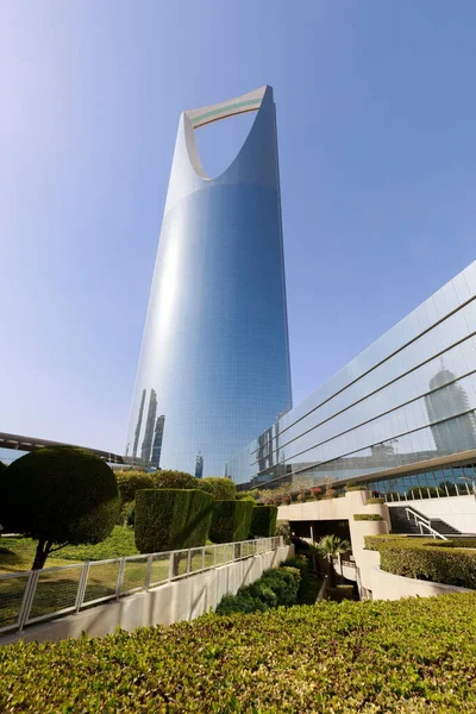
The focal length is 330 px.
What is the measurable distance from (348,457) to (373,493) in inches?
312

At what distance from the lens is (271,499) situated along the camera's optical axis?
152 ft

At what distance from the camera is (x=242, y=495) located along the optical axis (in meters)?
39.2

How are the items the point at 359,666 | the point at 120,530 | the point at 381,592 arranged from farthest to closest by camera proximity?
the point at 120,530
the point at 381,592
the point at 359,666

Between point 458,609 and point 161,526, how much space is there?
8.63 meters

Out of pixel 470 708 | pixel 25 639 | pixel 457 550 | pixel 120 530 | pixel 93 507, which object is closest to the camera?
pixel 470 708

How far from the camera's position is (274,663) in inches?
126

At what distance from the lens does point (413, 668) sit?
127 inches

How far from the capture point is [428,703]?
270 centimetres

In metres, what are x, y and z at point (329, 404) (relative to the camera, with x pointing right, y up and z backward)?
(11.30, -5.83, -41.53)

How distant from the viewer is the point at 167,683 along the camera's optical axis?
271 centimetres

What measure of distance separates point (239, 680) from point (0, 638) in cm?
364

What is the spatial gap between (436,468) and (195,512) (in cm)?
2147

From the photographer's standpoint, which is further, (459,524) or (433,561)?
(459,524)

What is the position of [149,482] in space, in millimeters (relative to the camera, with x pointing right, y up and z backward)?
(-6182, -8754, -23328)

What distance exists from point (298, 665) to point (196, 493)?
10.3 meters

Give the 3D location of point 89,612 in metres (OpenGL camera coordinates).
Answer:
(-2.54, -4.37, -5.73)

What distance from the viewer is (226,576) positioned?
43.7ft

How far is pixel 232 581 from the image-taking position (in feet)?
46.2

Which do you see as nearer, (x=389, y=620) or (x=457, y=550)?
(x=389, y=620)

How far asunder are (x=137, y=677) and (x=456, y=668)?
3015 millimetres

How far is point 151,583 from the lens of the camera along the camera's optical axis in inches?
315

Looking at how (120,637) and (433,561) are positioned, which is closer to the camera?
(120,637)
